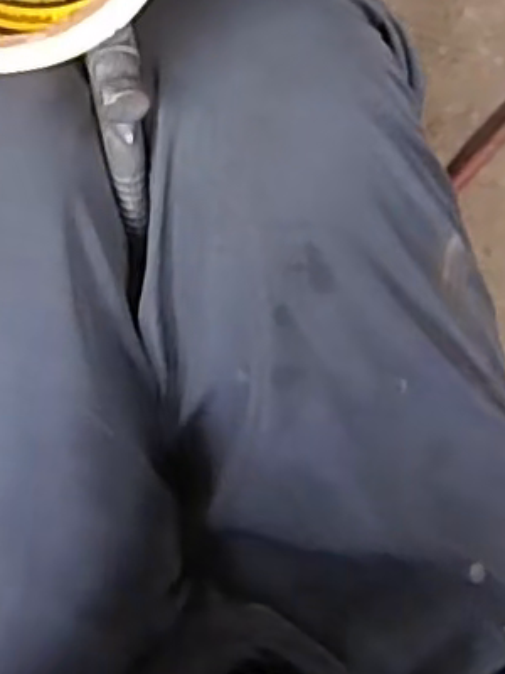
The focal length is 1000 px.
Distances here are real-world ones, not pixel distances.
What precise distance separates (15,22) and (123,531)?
19.0 centimetres

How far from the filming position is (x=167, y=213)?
0.34m

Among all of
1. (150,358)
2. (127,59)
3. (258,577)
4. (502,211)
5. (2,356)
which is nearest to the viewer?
(127,59)

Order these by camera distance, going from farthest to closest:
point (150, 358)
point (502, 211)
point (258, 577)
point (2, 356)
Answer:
1. point (502, 211)
2. point (258, 577)
3. point (150, 358)
4. point (2, 356)

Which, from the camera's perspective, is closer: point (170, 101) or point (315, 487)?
point (170, 101)

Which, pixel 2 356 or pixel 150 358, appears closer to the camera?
pixel 2 356

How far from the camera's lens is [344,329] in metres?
0.35

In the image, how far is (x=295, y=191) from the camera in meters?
0.34

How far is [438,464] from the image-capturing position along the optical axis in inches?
14.64

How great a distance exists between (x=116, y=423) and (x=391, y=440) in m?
0.10

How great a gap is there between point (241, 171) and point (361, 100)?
4.8cm

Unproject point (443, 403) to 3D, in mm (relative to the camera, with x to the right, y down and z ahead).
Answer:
(67, 23, 366)

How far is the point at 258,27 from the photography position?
0.33 m

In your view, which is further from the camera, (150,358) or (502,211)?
(502,211)

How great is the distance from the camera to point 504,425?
0.38 metres

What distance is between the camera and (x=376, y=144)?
33.8cm

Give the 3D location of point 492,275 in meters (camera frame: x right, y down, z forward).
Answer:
(0.177, -0.047, 0.757)

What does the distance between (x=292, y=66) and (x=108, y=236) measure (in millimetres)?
86

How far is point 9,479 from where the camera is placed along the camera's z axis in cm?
33.7

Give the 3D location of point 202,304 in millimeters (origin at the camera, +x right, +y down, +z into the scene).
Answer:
(-18, -12, 351)

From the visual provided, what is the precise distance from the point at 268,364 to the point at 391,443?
55 mm

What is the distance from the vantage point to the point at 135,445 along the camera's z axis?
0.37 metres

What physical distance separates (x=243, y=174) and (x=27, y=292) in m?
0.08
